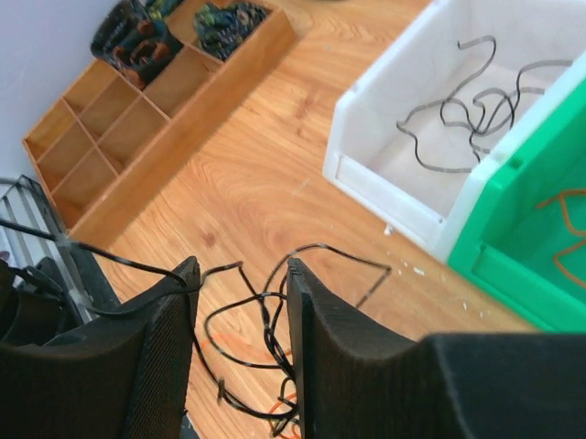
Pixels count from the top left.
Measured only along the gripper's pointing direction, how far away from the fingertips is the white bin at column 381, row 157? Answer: 17.5 centimeters
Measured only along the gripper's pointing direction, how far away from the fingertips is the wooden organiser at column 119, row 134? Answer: 31.1 centimeters
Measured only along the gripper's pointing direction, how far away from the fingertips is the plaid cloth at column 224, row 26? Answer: 36.2 centimeters
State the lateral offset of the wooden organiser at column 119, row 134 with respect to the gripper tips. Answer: 17.0 centimeters to the left
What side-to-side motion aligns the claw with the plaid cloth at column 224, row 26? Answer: 3.5 centimeters to the left
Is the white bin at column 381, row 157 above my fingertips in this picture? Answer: yes
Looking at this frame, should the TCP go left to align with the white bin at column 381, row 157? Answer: no
